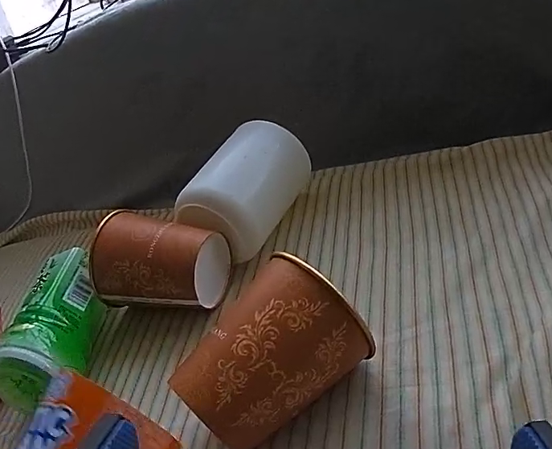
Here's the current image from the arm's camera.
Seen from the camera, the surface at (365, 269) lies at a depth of 13 in.
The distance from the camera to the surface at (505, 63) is 16 in.
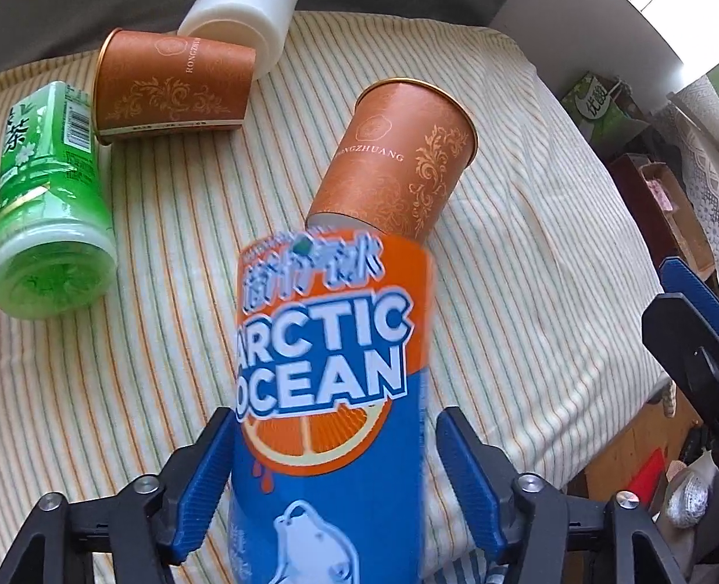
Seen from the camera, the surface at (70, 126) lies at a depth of 5 in.
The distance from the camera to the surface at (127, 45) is 5 in.
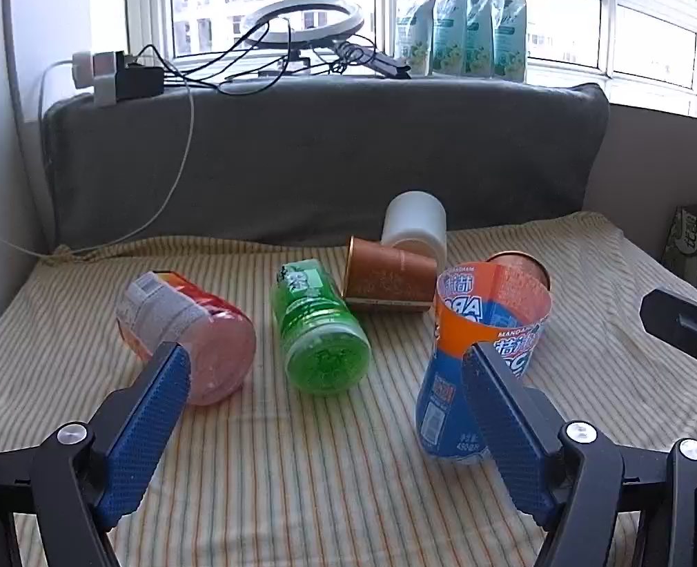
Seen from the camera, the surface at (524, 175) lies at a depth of 23 in.
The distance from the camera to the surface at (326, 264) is 20 in.
